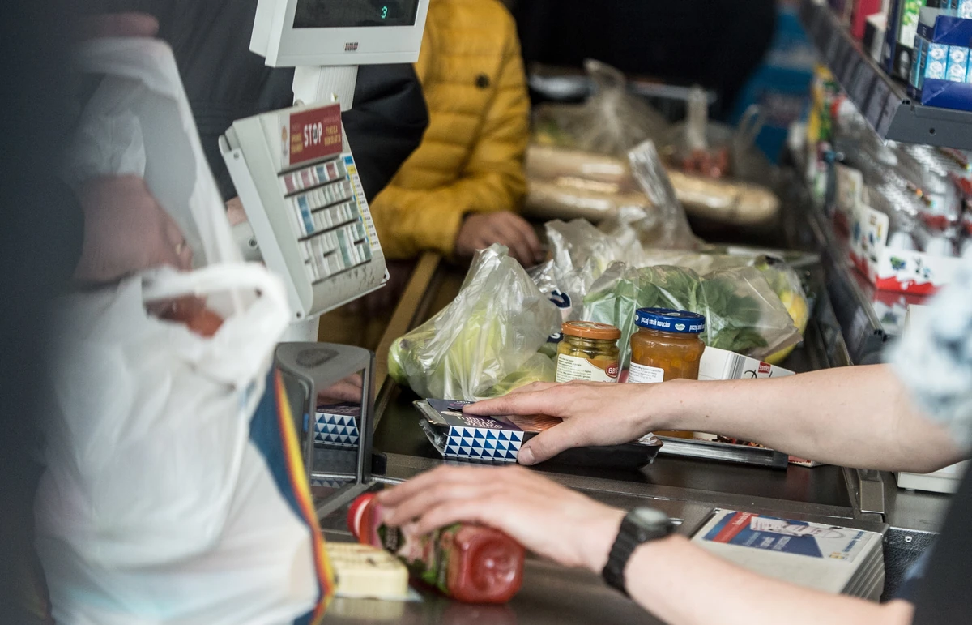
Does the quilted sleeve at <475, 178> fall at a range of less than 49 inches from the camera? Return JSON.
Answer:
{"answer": false}
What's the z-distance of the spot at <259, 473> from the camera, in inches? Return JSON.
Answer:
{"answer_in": 53.6}
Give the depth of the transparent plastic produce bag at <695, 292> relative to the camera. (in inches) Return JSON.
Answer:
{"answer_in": 80.8}
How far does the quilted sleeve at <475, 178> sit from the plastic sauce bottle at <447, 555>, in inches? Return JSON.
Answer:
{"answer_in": 59.1}
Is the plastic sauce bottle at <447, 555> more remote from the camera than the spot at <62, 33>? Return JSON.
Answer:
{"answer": true}
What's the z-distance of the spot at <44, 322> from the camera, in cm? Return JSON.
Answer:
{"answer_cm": 128.6}
